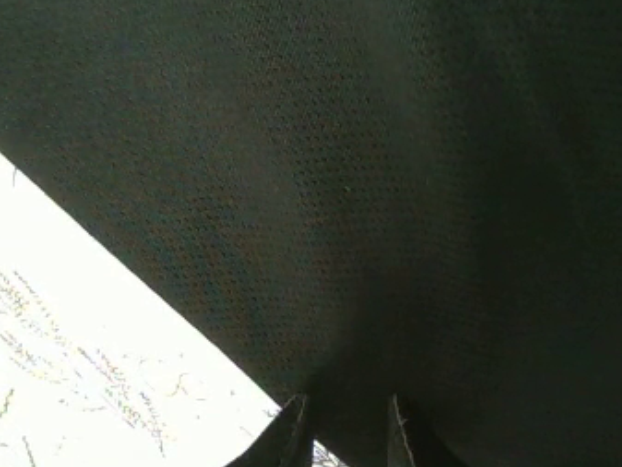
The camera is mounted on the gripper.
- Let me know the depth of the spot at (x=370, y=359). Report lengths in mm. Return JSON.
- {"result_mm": 144}
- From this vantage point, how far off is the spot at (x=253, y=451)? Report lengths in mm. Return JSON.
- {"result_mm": 109}
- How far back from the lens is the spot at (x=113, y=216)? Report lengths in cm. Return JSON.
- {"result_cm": 15.6}
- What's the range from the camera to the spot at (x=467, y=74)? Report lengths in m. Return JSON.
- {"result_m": 0.109}
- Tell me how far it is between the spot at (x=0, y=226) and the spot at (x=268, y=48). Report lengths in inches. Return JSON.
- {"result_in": 3.7}
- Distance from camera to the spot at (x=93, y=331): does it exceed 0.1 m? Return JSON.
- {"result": true}
